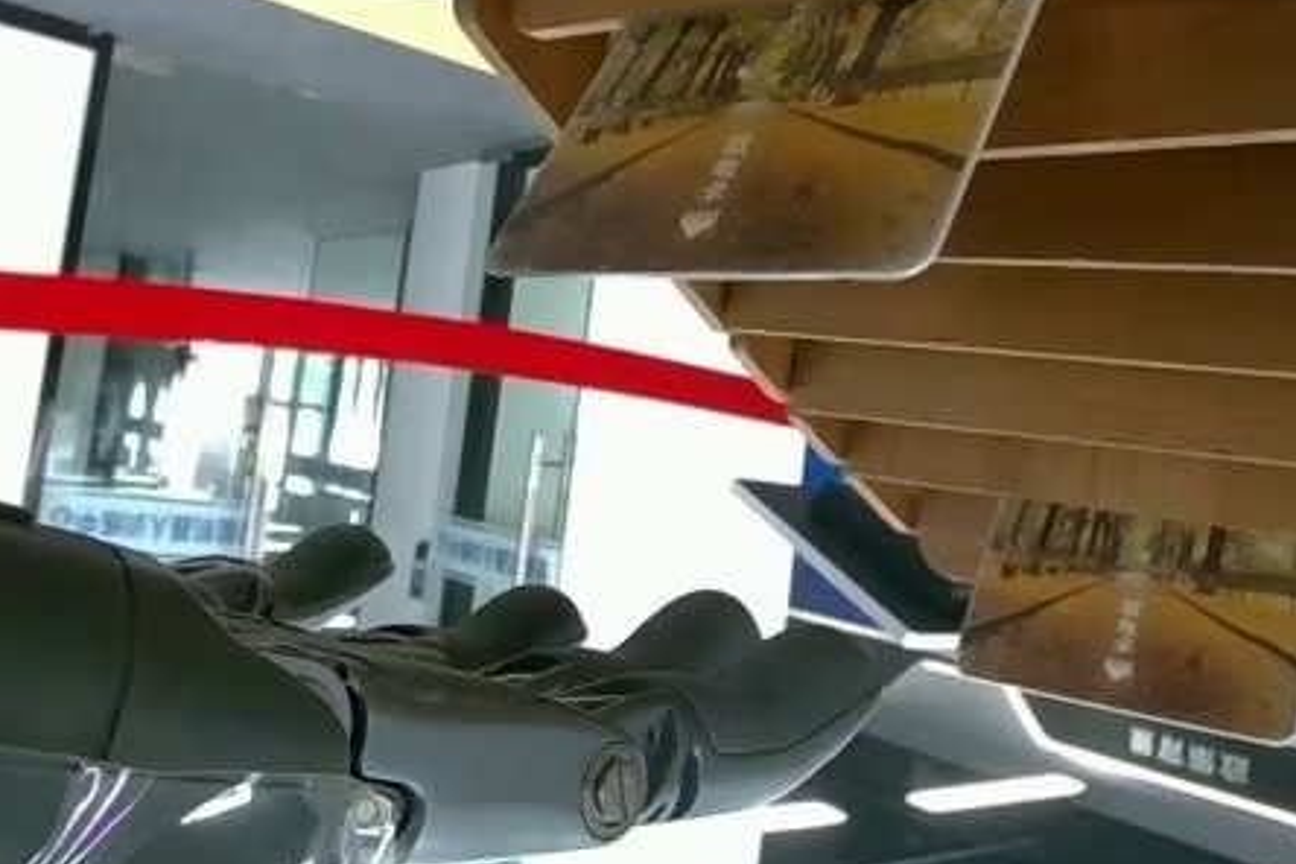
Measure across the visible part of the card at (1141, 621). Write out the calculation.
Physical size: about 3.2 cm
Edge pixels: (1123, 707), (1163, 522)
Size in the image = sqrt((1163 - 1123)^2 + (707 - 522)^2) = 189 px
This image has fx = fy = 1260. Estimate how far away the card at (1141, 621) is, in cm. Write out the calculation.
Depth = focal length * physical size / size in the image = 1260 * 3.2 / 189 = 21.3 cm
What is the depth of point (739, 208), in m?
0.121
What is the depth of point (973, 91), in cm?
11.4
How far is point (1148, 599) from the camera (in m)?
0.206
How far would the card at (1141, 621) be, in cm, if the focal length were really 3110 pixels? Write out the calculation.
Depth = focal length * physical size / size in the image = 3110 * 3.2 / 189 = 52.7 cm
